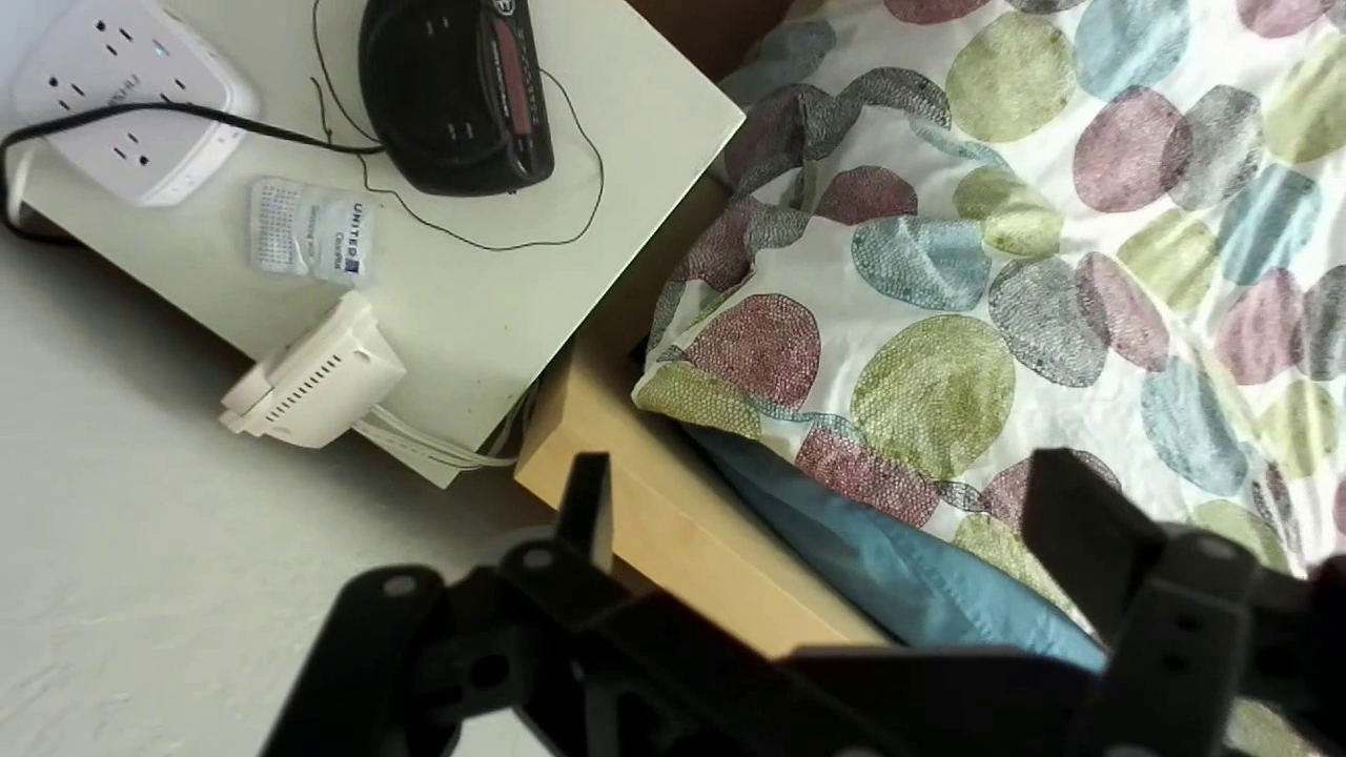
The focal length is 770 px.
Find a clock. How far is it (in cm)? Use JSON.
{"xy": [452, 100], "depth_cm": 47.2}
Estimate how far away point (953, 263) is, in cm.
65.3
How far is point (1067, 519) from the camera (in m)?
0.14
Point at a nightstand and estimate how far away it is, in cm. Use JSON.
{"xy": [473, 316], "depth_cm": 54.9}
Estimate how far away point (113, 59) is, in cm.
45.7
